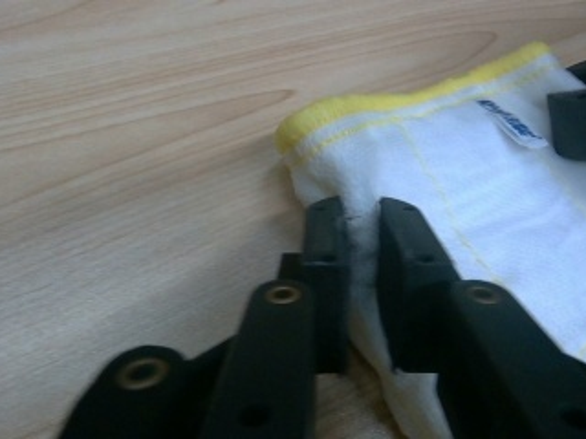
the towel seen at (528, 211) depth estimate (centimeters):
10.7
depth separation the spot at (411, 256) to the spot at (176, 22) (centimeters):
6.8
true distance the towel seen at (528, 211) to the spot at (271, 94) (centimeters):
8.7
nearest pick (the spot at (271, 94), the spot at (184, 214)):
spot at (184, 214)
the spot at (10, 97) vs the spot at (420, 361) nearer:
spot at (420, 361)
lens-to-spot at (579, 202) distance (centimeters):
11.2
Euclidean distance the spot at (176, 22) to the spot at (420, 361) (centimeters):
13.3
